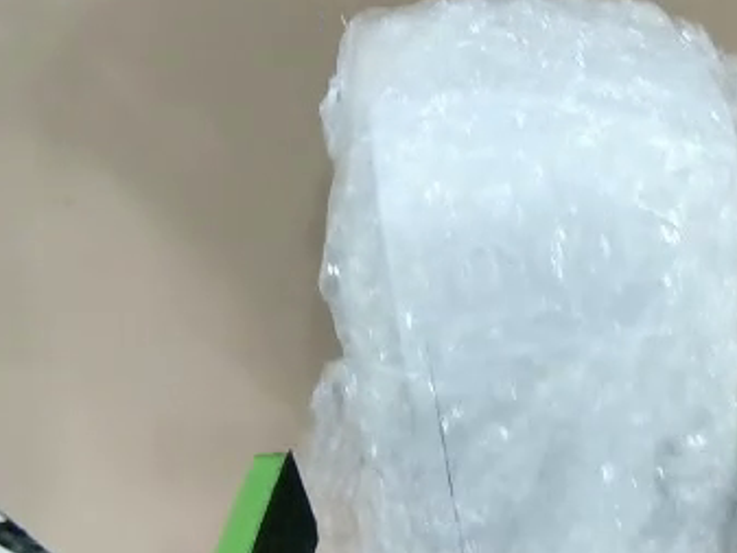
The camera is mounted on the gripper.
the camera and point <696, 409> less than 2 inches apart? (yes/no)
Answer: No.
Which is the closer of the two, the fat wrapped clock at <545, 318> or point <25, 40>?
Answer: The fat wrapped clock at <545, 318>.
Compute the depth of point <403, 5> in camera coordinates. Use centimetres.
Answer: 16.7 centimetres.
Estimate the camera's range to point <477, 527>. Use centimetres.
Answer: 11.1 centimetres.
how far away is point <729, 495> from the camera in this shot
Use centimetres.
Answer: 10.7 centimetres.
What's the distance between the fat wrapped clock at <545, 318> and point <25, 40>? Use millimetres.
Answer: 172 millimetres.
